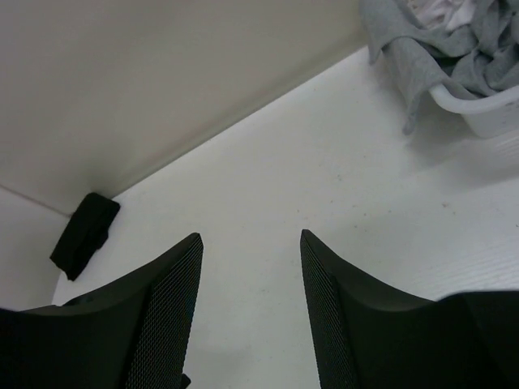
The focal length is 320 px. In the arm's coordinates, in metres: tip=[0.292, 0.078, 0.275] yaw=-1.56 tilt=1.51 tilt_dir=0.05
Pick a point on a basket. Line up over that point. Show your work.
Basket: pixel (487, 104)
Where the gripper would land: (401, 337)
Offset right in the image: about 0.143 m
Offset up in the image: about 0.150 m
Image right, in the arm's axes = (cos(yaw), sin(yaw)) = (cos(-1.56), sin(-1.56)) = (0.011, -1.000)
Image up, in the arm's axes = (-sin(yaw), cos(yaw)) = (1.000, 0.011)
Move = offset right * image right + offset up * image up = 0.143 * (0.011, -1.000) + 0.150 * (1.000, 0.011) = (0.152, -0.141) m
Target = tip + move = (0.292, 0.078) + (0.152, -0.141) = (0.444, -0.063) m
Distance to move = sqrt(0.152^2 + (-0.141)^2) = 0.207 m
Lined up already (within 0.02 m)? 0.207 >= 0.02, so no
